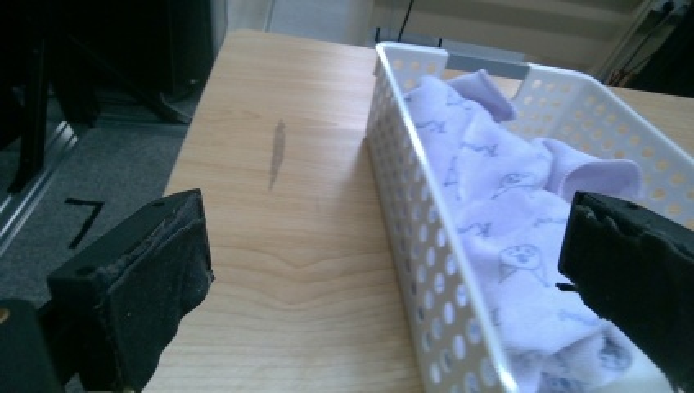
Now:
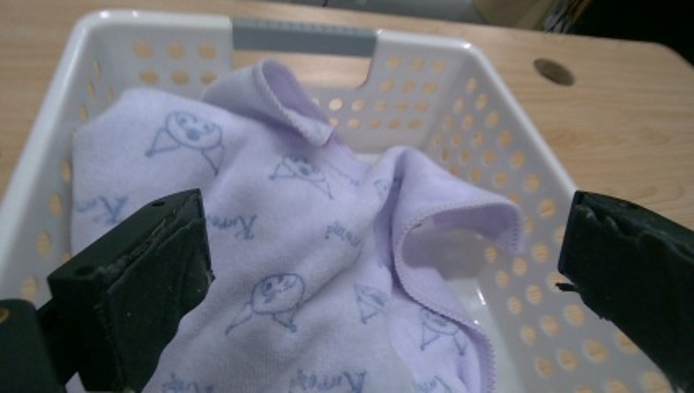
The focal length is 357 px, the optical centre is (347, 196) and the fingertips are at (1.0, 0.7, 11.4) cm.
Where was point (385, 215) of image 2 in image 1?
[550, 167]
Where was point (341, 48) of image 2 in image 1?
[507, 71]
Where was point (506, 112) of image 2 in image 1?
[622, 113]
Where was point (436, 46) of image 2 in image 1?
[566, 75]
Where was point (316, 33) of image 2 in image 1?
[495, 61]
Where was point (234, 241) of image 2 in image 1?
[484, 158]
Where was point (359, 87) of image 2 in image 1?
[511, 99]
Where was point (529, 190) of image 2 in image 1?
[645, 157]
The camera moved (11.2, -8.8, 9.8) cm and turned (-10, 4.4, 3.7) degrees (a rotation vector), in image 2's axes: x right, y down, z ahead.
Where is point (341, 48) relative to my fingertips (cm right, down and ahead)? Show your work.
Same point in image 1: (507, 71)
Lens distortion: small
Without the rotation = (507, 71) rotated by (10, -4.4, -3.7) degrees = (476, -9)
Parallax in x = 476 - 341 = 135 px
Pixels from centre = 476 - 347 = 129 px
Depth = (focal length * move right - pixels from centre * move ahead) / parallax = (357 * 11.2 - 129 * 9.8) / 135 = (3998.4 - 1264.2) / 135 = 2734.2 / 135 = 20.3 cm
Right of the camera = (x - centre x) * depth / focal length = (341 - 347) * 20.3 / 357 = -0.3 cm
Down from the camera = (y - centre y) * depth / focal length = (48 - 196) * 20.3 / 357 = -8.4 cm
Offset = (right, down, depth) - fingertips = (-0.3, -8.4, 20.3) - (1.0, 0.7, 11.4) = (-1.3, -9.1, 8.9) cm
If I closed now, would that point be between the fingertips? no
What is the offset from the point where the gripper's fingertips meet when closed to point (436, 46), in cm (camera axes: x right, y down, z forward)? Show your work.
Same point in image 1: (566, 75)
Lens distortion: small
Without the rotation = (566, 75) rotated by (10, -4.4, -3.7) degrees = (535, -6)
Parallax in x = 535 - 436 = 99 px
Pixels from centre = 535 - 347 = 188 px
Depth = (focal length * move right - pixels from centre * move ahead) / parallax = (357 * 11.2 - 188 * 9.8) / 99 = (3998.4 - 1842.4) / 99 = 2156 / 99 = 21.8 cm
Right of the camera = (x - centre x) * depth / focal length = (436 - 347) * 21.8 / 357 = 5.4 cm
Down from the camera = (y - centre y) * depth / focal length = (46 - 196) * 21.8 / 357 = -9.2 cm
Offset = (right, down, depth) - fingertips = (5.4, -9.2, 21.8) - (1.0, 0.7, 11.4) = (4.4, -9.9, 10.4) cm
If I closed now, would that point be between the fingertips? no
